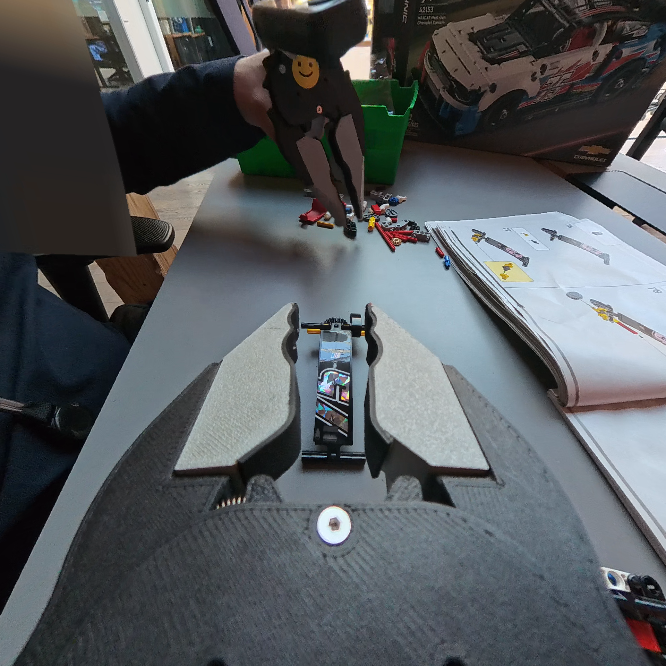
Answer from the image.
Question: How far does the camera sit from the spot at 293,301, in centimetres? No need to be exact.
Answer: 28 centimetres

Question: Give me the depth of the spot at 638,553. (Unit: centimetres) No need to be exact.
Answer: 14 centimetres

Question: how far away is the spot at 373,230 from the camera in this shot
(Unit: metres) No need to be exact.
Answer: 0.36 metres

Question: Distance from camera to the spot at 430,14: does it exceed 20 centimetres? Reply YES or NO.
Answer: YES

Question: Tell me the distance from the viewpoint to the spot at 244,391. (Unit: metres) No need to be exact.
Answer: 0.08 metres

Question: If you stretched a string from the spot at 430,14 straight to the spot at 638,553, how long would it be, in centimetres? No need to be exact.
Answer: 71 centimetres

